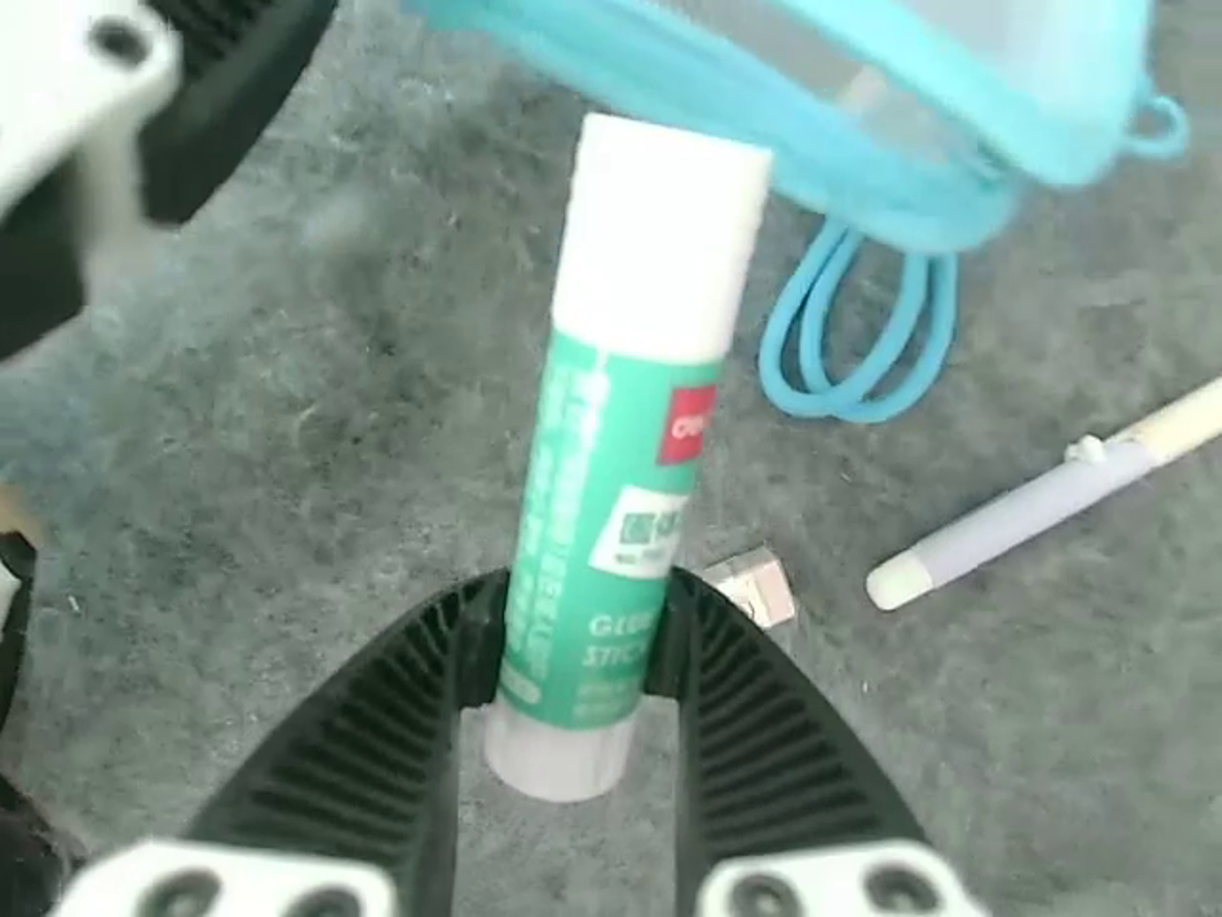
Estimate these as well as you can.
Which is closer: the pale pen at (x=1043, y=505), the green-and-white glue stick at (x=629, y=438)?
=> Pretty sure it's the green-and-white glue stick.
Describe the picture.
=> Black ribbed gripper fingers hold a green and white glue stick above a grey surface, with a blue-trimmed pouch, a pale pen and a small pink and white block nearby.
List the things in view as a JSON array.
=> ["glue stick", "blue-trimmed clear pouch", "blue cord loop", "pale pen", "small pink and white block", "black gripper fingers", "grey surface"]
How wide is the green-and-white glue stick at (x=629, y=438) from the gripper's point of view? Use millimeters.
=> Maybe 22 mm.
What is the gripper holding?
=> The gripper is holding a green and white glue stick.
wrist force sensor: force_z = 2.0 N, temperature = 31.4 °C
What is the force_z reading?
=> 2.0 N
